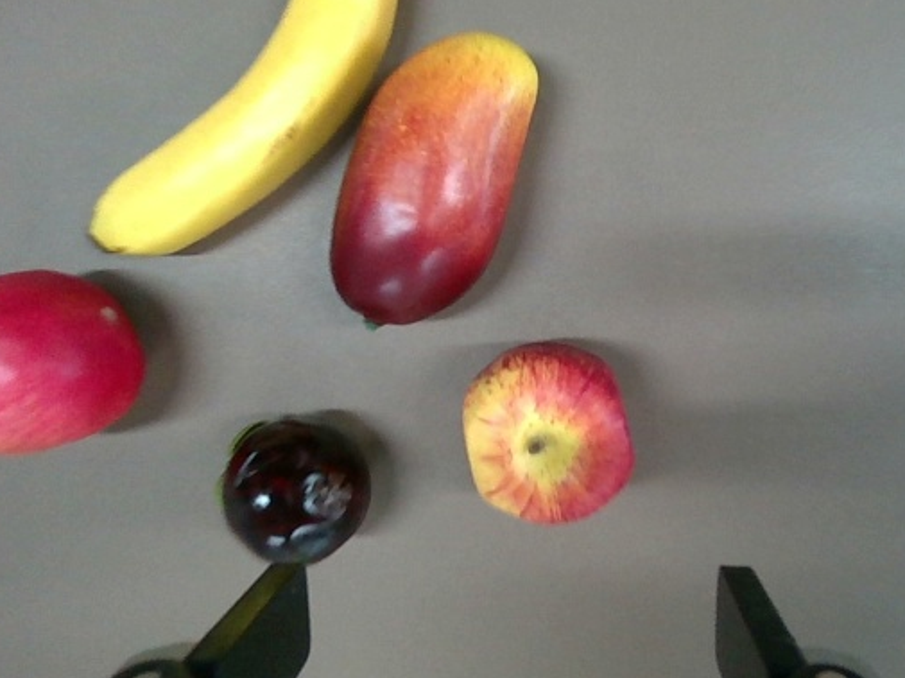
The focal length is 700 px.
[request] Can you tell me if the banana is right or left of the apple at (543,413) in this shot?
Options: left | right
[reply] left
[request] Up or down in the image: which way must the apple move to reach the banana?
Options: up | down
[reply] up
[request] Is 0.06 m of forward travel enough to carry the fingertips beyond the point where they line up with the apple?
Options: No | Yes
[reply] No
